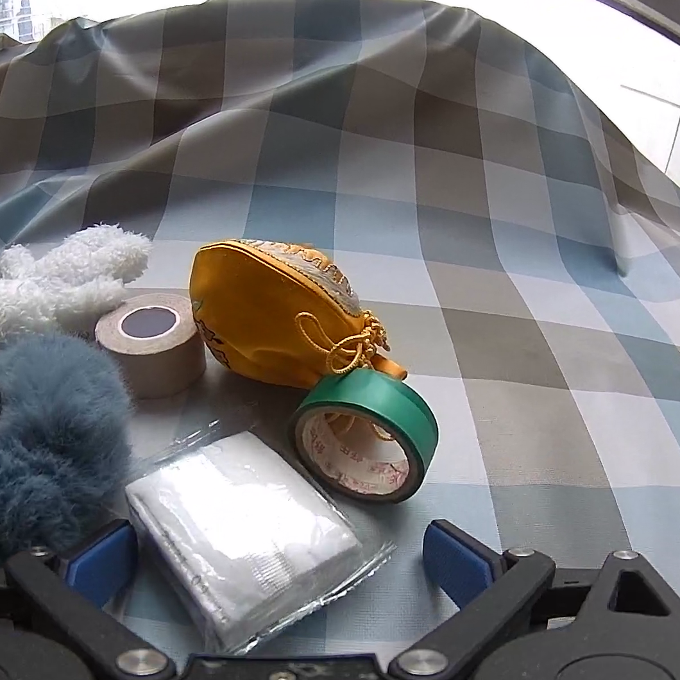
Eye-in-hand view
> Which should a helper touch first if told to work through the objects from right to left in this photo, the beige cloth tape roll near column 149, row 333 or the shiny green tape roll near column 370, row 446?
the shiny green tape roll
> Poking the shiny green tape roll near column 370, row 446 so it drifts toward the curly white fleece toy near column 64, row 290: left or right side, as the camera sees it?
right
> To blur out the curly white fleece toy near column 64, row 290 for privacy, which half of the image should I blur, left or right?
left
